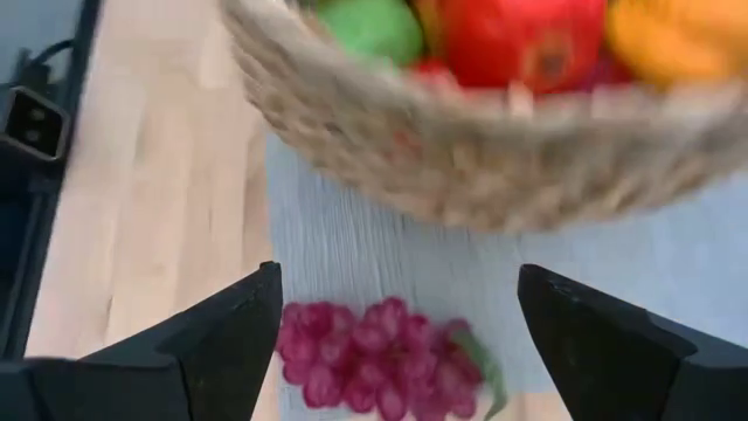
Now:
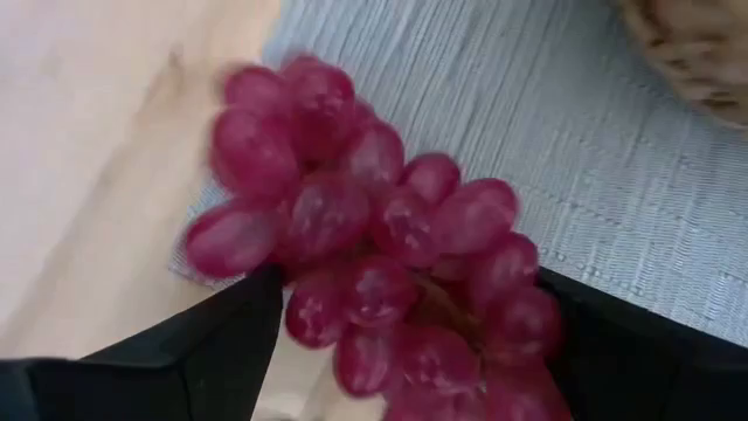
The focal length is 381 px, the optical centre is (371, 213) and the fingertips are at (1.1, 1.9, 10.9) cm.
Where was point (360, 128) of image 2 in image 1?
[330, 313]
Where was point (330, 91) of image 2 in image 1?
[311, 314]
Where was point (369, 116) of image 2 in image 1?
[330, 306]
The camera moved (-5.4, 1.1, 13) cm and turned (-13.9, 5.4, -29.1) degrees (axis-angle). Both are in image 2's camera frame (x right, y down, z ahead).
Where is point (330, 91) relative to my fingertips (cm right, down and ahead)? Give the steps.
Same point in image 1: (311, 314)
Lens distortion: small
Without the rotation = (311, 314) rotated by (13.9, -5.4, 29.1) degrees = (258, 174)
Shift in y = 174 − 91 = 83 px
Pixels from centre = 174 − 213 = -39 px
Depth = (focal length × move down − pixels from centre × move ahead) / shift = (381 × 1.1 − (-39) × 13) / 83 = (419.1 − (-507)) / 83 = 926.1 / 83 = 11.2 cm
Right of the camera = (x − centre x) × depth / focal length = (330 − 371) × 11.2 / 381 = -1.2 cm
Down from the camera = (y − centre y) × depth / focal length = (91 − 213) × 11.2 / 381 = -3.6 cm
From the fingertips = (right, down, depth) − fingertips = (-1.2, -3.6, 11.2) − (1.1, 1.9, 10.9) = (-2.3, -5.5, 0.3) cm
Between the fingers? no
